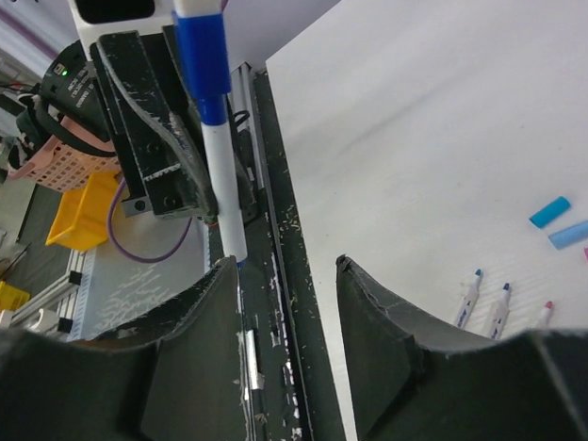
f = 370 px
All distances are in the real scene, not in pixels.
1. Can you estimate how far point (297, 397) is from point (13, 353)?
About 0.392 m, straight-line.
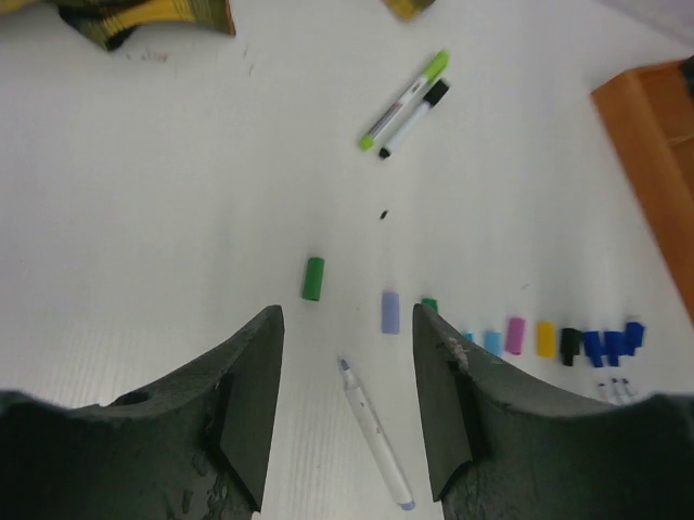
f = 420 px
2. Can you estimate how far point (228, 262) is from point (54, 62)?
About 0.171 m, straight-line.
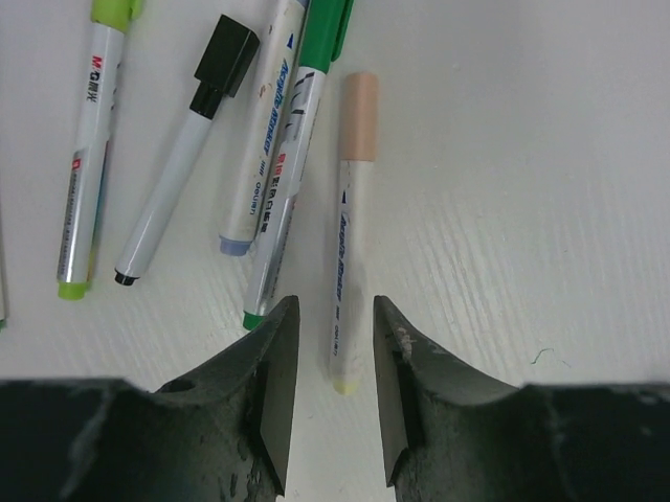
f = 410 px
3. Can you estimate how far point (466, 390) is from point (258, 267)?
About 0.102 m, straight-line.
